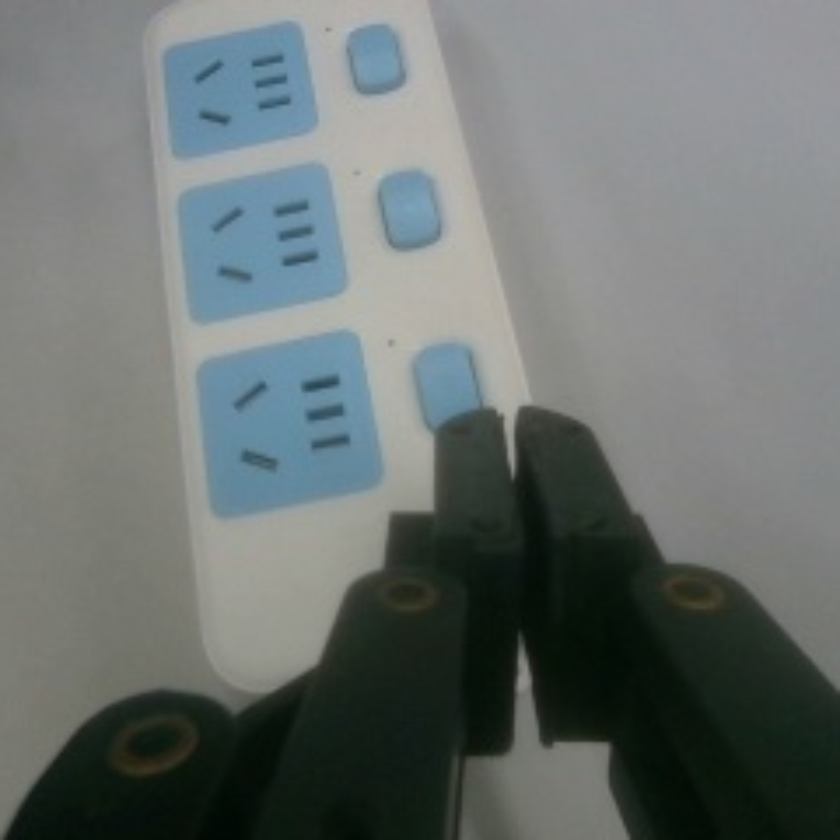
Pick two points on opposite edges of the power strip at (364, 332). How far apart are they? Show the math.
Physical span ≈ 7.0 cm
Endpoints: (176, 351), (510, 318)
Apparent span = √((510 − 176)² + (351 − 318)²) = 336 px
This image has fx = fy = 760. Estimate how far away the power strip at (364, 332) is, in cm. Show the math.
Depth = focal length × physical span ÷ apparent span = 760 × 7.0 ÷ 336 = 15.8 cm
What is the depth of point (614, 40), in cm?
21.2
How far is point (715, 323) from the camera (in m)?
0.185
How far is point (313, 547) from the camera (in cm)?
14.4
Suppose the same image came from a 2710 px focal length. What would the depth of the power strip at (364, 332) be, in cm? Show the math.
Depth = focal length × physical span ÷ apparent span = 2710 × 7.0 ÷ 336 = 56.5 cm
